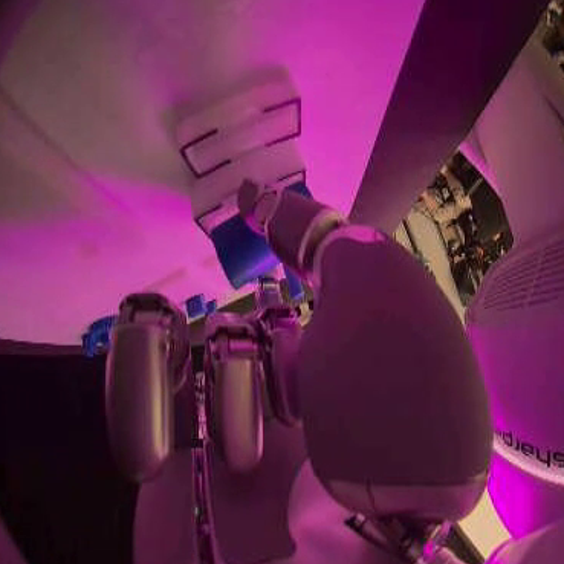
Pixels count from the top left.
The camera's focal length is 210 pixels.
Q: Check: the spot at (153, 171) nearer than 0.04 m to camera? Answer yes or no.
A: no
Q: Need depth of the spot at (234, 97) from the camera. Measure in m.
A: Looks like 0.080 m.
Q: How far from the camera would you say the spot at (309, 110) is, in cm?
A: Somewhere near 9.7 cm.
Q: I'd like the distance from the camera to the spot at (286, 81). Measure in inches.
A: It's roughly 3.1 in from the lens.
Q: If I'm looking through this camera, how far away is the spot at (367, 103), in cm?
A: Maybe 10.0 cm.
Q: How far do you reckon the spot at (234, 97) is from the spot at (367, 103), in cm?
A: About 7.8 cm apart.
